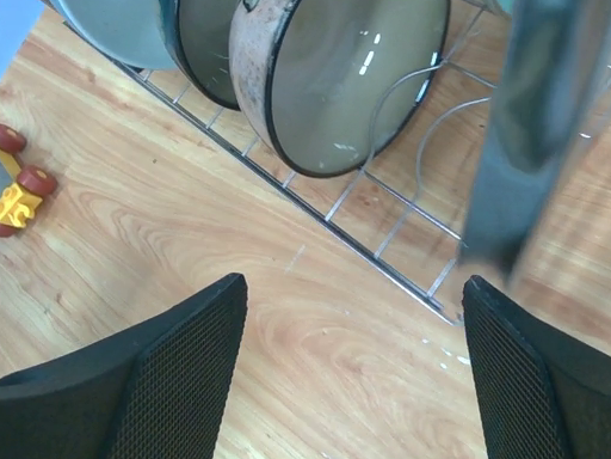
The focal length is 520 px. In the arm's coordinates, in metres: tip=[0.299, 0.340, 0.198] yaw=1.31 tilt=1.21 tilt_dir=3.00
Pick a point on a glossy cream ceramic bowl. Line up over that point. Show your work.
Glossy cream ceramic bowl: pixel (341, 17)
Going straight down, the gripper lands at: (453, 338)
Offset right in the picture ≈ -0.035 m
Offset up in the picture ≈ 0.161 m
Picture right, in the arm's axes = (cos(yaw), sin(yaw)) = (cos(1.31), sin(1.31)) = (0.258, 0.966)
Picture up, in the arm's axes = (-sin(yaw), cos(yaw)) = (-0.966, 0.258)
Move = offset right × picture right + offset up × picture up = -0.035 × (0.258, 0.966) + 0.161 × (-0.966, 0.258) = (-0.165, 0.008) m
Goal = tip + move = (0.299, 0.340) + (-0.165, 0.008) = (0.134, 0.348) m
Length of the move = √((-0.165)² + 0.008²) = 0.165 m
Lined up before the move (within 0.02 m)? 0.165 ≥ 0.02, so no
